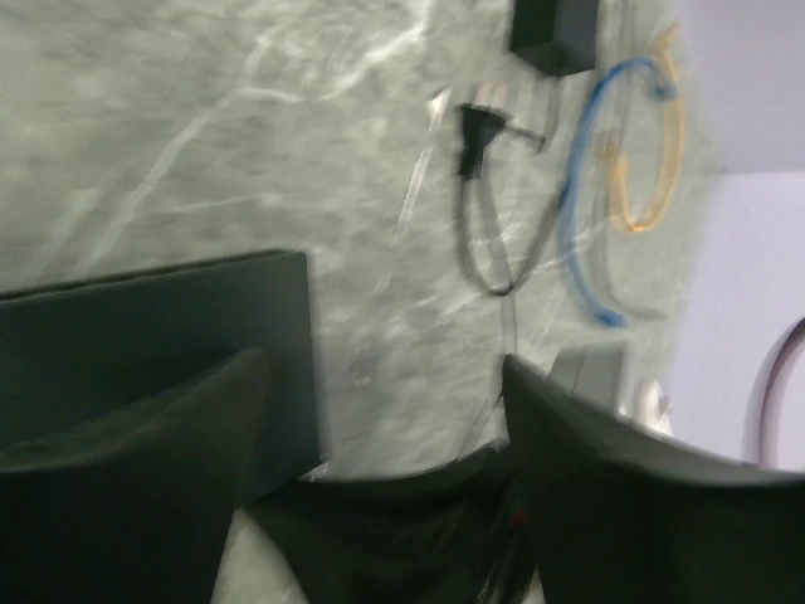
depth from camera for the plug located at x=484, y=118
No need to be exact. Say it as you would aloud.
twenty-eight centimetres
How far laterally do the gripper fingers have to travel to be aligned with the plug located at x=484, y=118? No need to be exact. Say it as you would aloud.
five centimetres to the right
